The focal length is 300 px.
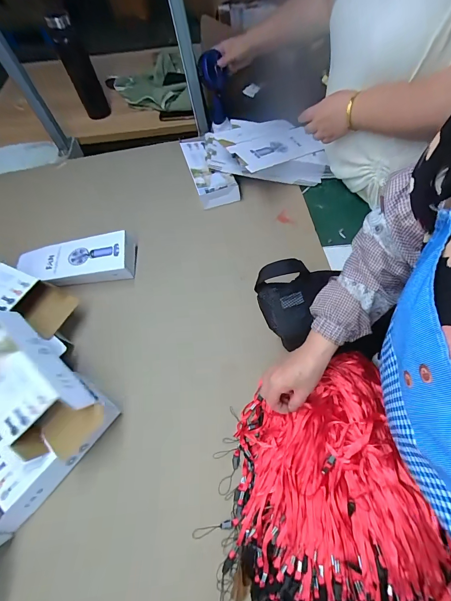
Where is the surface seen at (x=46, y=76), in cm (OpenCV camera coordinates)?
(-67.8, -85.8, 123.1)

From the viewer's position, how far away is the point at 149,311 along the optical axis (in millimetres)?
677

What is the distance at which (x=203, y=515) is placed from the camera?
1.882 ft

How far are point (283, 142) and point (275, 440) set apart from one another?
685 mm

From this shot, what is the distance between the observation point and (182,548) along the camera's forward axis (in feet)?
1.767

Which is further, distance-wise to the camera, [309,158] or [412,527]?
[309,158]

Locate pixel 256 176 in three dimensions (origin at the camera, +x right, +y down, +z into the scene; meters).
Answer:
(0.081, -0.308, 0.753)

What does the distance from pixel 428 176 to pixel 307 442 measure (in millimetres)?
384

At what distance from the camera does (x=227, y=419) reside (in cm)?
66.9

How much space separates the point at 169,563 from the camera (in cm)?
52.2

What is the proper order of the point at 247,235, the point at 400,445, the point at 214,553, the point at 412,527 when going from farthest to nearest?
the point at 247,235, the point at 214,553, the point at 412,527, the point at 400,445

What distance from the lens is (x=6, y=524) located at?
1.539 feet

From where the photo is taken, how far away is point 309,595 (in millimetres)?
366

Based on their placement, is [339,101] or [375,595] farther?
[339,101]

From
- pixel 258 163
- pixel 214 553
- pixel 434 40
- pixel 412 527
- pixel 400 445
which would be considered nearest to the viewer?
pixel 400 445

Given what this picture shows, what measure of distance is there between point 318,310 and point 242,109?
73.1 cm

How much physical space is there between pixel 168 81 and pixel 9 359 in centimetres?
105.2

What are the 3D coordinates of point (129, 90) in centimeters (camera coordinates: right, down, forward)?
(-32.9, -73.5, 110.5)

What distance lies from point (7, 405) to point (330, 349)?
479mm

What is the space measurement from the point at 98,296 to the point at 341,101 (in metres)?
0.631

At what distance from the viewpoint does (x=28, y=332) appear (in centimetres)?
53.6

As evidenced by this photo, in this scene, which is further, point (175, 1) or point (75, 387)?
point (175, 1)

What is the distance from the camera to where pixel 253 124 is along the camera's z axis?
30.83 inches
